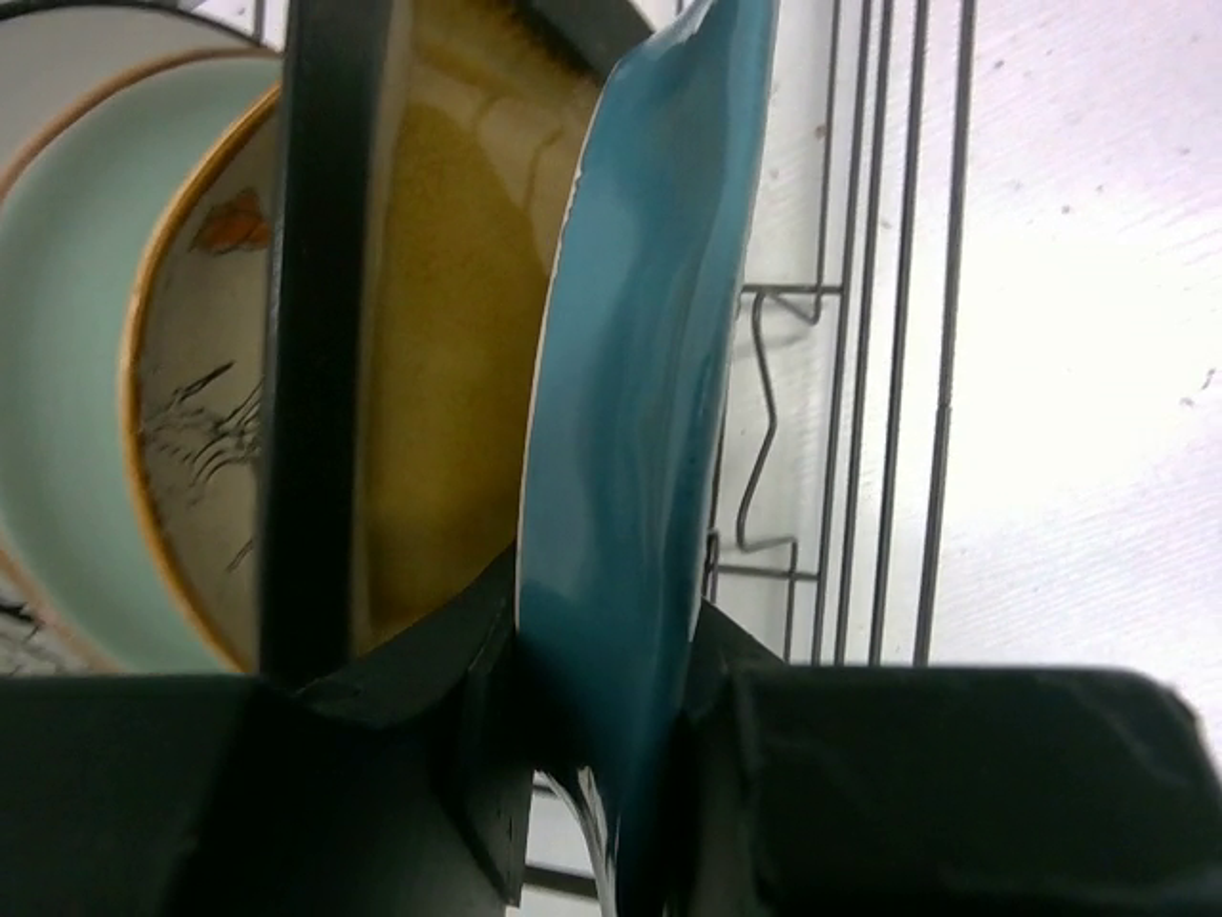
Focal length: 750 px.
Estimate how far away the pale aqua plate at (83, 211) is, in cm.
17.9
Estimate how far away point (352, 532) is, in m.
0.135
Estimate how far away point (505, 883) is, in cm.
10.5
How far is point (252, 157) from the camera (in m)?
0.159
